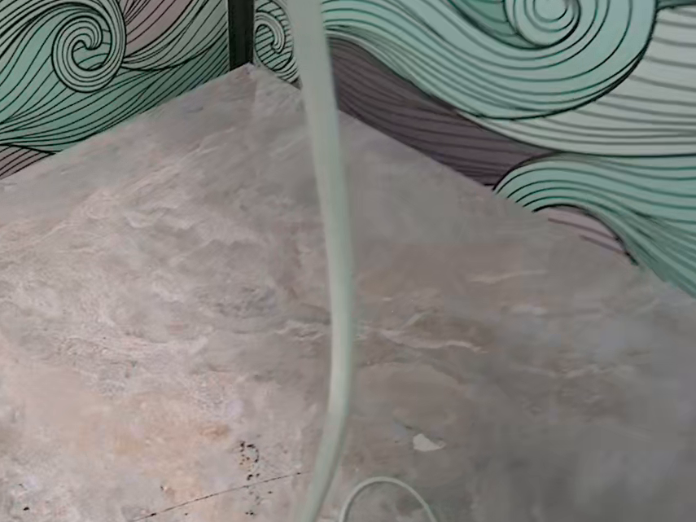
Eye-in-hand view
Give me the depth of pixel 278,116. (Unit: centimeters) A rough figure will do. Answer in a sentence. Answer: Pixel 278,116 appears at a camera distance of 78 centimeters.
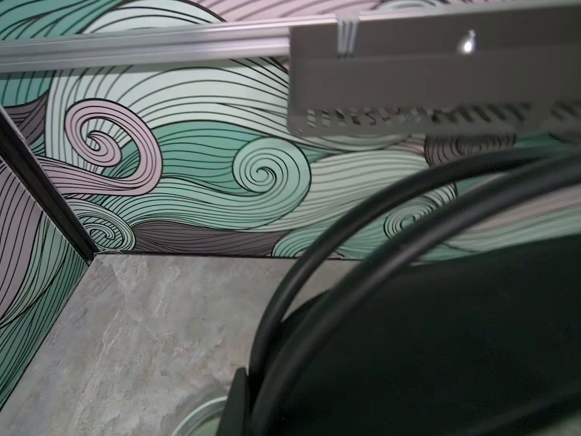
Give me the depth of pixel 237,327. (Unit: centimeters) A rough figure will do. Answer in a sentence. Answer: Pixel 237,327 appears at a camera distance of 47 centimeters.
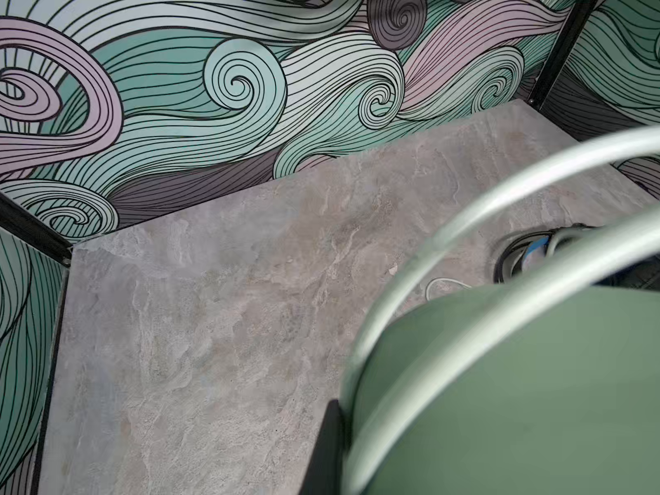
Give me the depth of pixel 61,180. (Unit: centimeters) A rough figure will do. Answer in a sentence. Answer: Pixel 61,180 appears at a camera distance of 53 centimeters.
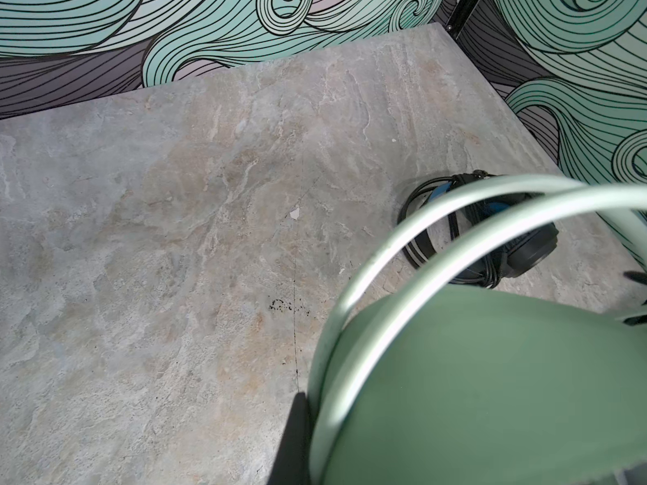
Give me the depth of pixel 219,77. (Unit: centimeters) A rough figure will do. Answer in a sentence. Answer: Pixel 219,77 appears at a camera distance of 51 centimeters.
